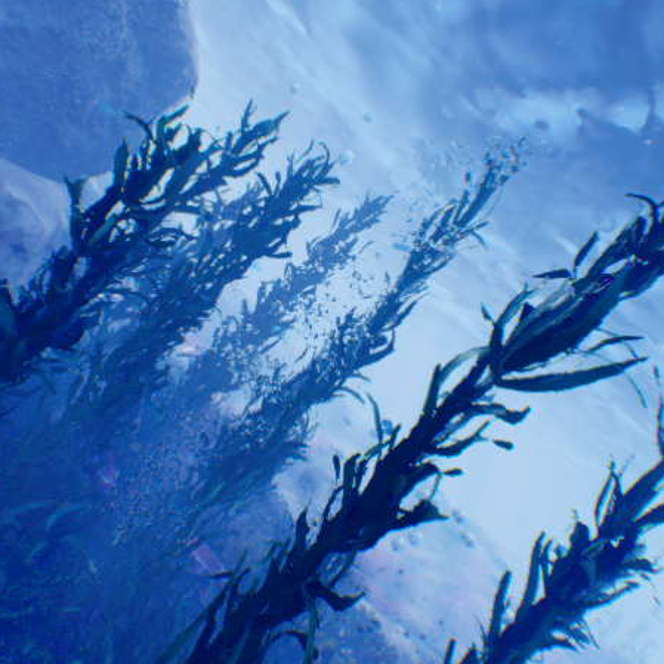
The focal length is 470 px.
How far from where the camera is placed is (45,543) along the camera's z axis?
616 centimetres

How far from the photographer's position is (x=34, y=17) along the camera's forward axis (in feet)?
26.1

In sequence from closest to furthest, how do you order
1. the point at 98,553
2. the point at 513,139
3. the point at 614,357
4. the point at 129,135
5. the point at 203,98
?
1. the point at 98,553
2. the point at 129,135
3. the point at 513,139
4. the point at 614,357
5. the point at 203,98

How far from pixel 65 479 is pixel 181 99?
8315 mm

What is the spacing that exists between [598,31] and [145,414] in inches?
457

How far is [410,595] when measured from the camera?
18446mm

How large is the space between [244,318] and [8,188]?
486 cm

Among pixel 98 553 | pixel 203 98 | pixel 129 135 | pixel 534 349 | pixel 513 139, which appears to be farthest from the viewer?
pixel 203 98

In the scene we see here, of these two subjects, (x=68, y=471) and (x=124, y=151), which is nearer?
(x=124, y=151)

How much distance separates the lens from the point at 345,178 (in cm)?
2824

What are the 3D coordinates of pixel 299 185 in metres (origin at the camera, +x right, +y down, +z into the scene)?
(-0.47, -2.11, 6.53)

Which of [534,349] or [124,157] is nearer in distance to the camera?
[534,349]

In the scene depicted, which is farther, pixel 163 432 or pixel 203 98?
pixel 203 98

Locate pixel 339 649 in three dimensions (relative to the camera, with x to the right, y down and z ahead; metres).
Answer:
(0.11, 5.90, 9.70)

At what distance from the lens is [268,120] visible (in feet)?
19.4

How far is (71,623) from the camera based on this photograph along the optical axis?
20.4 feet

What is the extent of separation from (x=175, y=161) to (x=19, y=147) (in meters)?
7.64

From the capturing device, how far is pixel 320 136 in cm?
2536

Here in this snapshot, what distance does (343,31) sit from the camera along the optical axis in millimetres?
14798

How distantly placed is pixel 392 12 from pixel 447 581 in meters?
21.7

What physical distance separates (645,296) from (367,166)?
13.9 metres

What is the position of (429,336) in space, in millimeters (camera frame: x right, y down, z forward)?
(10729, 143, 53397)

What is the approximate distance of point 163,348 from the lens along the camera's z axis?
281 inches
